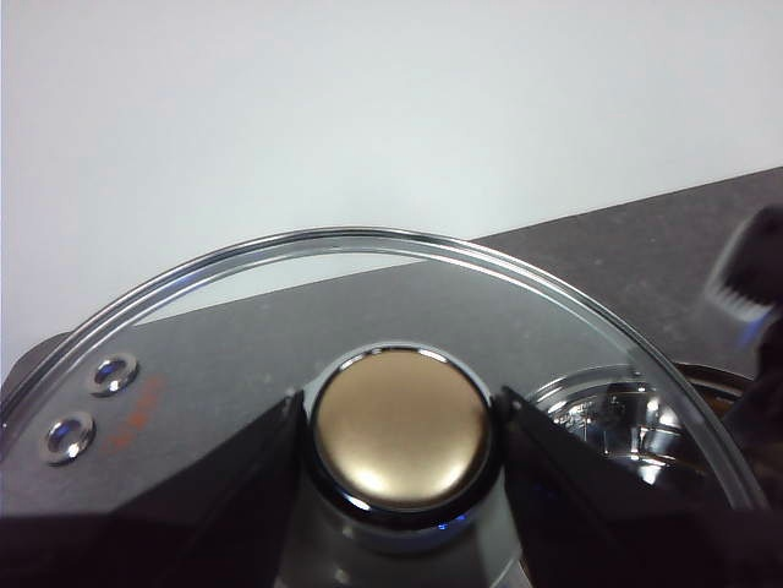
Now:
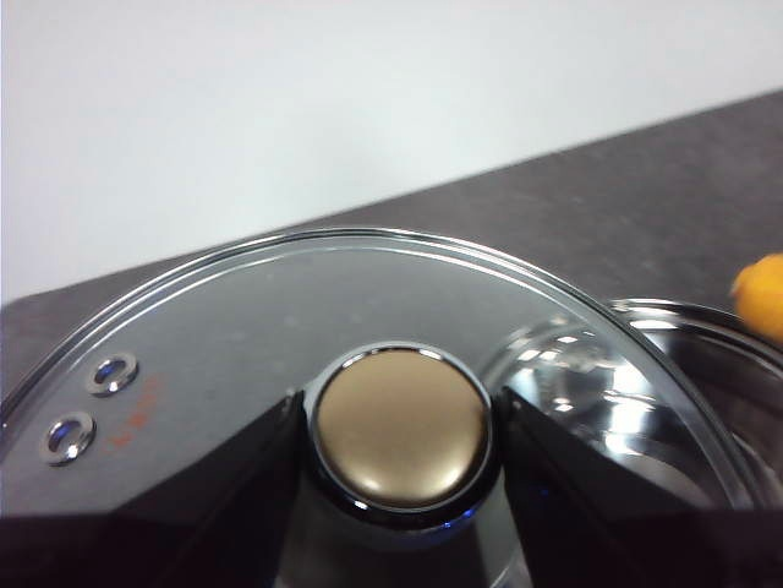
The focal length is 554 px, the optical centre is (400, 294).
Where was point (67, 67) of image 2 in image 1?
[122, 124]
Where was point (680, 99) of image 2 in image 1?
[697, 170]
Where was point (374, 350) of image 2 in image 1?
moved
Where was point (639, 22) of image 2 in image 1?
[657, 98]
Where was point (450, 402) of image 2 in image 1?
moved
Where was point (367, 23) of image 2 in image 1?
[401, 93]
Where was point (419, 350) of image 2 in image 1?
moved
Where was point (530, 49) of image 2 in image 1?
[553, 120]
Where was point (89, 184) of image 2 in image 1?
[132, 231]
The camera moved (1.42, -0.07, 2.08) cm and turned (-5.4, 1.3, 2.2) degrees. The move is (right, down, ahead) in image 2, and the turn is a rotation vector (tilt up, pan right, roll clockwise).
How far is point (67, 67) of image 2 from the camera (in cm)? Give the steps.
In image 1: (122, 124)
Lens distortion: small
Without the rotation = (122, 124) rotated by (5.4, -1.3, -2.2) degrees = (89, 74)
Disparity in x = 89 - 67 = 22 px
Pixels from centre = 89 - 400 = -311 px
Depth = (focal length · move right - pixels from centre · move ahead) / disparity = (554 · 1.42 - (-311) · 2.08) / 22 = (786.68 - (-646.88)) / 22 = 1433.56 / 22 = 65.2 cm
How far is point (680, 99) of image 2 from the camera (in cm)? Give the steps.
In image 1: (697, 170)
Lens distortion: small
Without the rotation = (697, 170) rotated by (5.4, -1.3, -2.2) degrees = (683, 104)
Disparity in y = 104 - 99 = 5 px, too small to triangulate
Depth by eye ≈ 86.8 cm
